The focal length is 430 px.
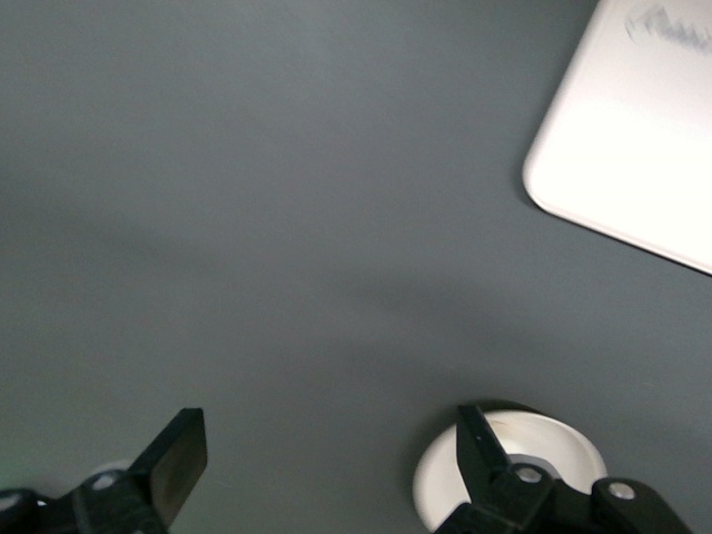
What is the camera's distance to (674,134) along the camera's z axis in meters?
0.381

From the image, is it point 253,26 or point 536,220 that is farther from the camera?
point 536,220

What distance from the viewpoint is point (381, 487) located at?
509mm

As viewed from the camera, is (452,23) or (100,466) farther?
(100,466)

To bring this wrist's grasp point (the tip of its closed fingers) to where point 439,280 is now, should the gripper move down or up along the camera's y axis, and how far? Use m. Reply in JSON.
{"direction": "up", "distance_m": 0.053}

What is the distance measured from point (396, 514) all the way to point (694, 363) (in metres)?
0.370

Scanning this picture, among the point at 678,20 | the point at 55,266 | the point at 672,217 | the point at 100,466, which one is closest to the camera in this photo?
the point at 678,20

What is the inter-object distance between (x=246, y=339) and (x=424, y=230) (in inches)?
8.73

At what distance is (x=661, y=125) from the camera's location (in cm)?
37.9

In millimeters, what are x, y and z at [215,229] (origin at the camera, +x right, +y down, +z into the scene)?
(-145, -42, 434)

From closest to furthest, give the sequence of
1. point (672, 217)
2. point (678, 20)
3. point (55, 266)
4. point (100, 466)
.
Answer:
point (678, 20)
point (672, 217)
point (55, 266)
point (100, 466)

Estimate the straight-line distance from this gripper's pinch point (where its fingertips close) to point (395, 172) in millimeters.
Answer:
293

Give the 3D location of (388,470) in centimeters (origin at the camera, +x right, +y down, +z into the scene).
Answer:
(3.4, 23.1, 50.1)

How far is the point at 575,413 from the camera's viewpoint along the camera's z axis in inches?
18.36

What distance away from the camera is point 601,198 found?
0.399 metres

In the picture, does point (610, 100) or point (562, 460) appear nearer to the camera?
point (610, 100)

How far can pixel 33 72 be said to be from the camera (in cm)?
40.2

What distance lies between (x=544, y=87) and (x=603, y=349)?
268 mm

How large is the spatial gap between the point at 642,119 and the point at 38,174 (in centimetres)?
57.7

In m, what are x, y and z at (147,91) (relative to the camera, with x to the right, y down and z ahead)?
(-0.199, -0.169, 0.401)

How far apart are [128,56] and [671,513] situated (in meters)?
0.481

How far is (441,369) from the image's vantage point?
0.462 m

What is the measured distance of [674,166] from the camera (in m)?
0.388

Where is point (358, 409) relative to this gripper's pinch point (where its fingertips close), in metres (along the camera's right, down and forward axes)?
(0.010, 0.092, 0.317)

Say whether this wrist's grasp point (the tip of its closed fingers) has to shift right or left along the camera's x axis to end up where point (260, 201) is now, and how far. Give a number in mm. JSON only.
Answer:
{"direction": "left", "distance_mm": 86}

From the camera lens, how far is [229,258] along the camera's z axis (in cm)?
44.1

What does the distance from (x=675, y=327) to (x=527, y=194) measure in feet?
0.688
